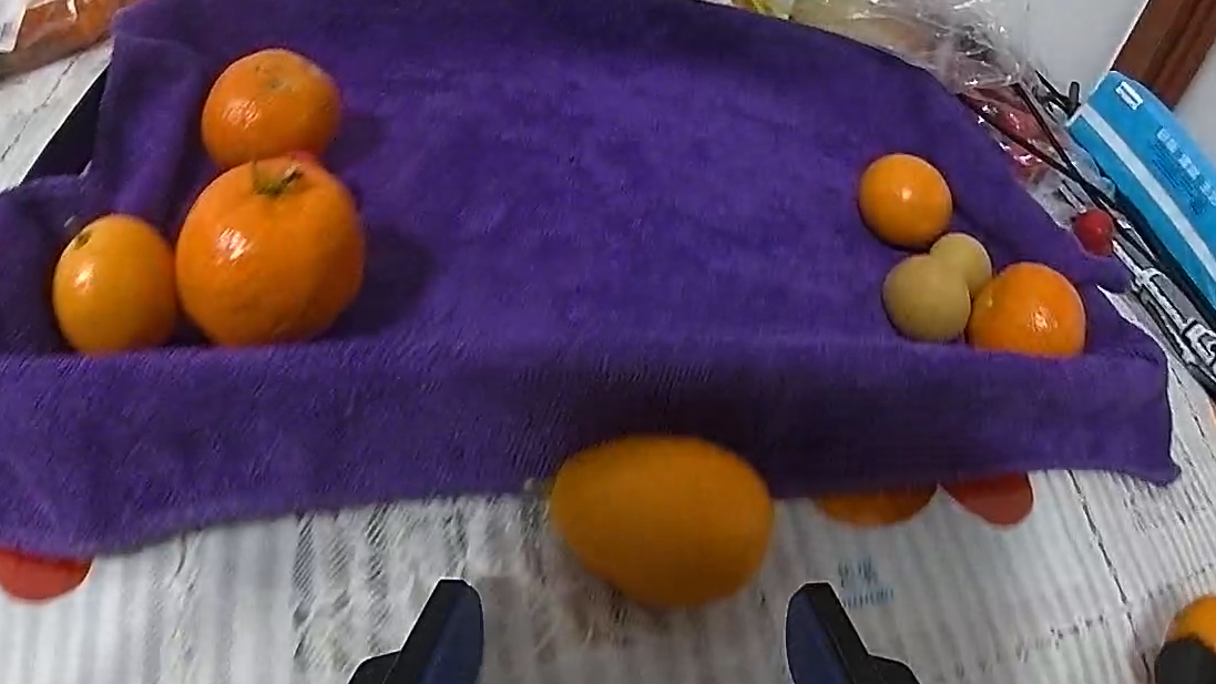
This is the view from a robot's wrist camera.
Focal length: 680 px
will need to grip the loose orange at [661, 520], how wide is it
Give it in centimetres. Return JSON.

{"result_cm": 4.2}

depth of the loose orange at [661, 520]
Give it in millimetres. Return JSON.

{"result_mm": 117}

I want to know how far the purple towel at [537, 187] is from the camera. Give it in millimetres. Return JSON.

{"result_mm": 198}

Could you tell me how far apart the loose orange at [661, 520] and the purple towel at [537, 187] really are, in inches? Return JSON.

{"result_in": 4.9}

